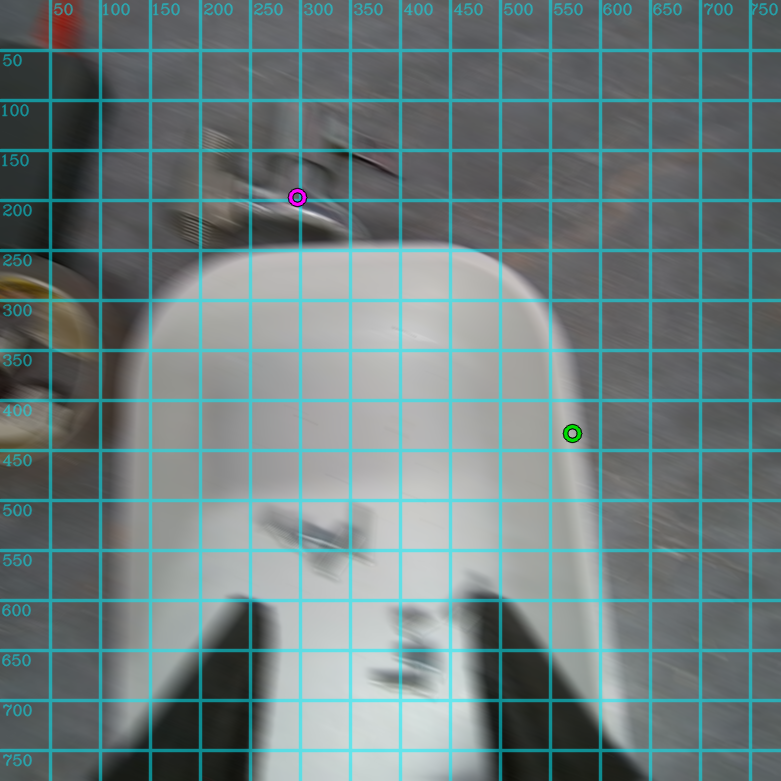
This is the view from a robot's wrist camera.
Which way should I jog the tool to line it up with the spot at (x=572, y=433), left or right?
right
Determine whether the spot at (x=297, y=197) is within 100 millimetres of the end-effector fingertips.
No.
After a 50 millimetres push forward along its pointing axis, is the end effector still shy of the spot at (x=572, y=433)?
Yes.
